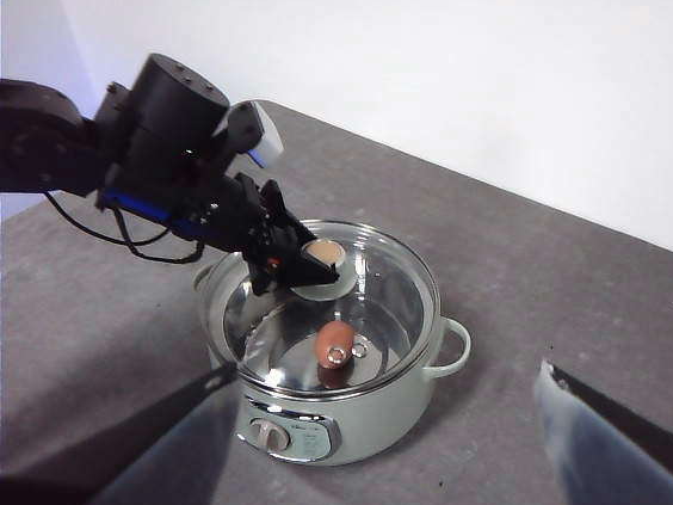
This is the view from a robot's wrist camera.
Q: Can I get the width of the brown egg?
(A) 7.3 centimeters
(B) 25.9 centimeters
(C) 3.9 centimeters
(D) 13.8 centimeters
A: (C)
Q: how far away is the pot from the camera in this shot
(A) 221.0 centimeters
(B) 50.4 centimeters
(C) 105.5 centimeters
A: (B)
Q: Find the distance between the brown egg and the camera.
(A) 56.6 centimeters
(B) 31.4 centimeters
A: (A)
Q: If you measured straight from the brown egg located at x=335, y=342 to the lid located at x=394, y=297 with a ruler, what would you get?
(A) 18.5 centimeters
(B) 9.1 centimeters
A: (B)
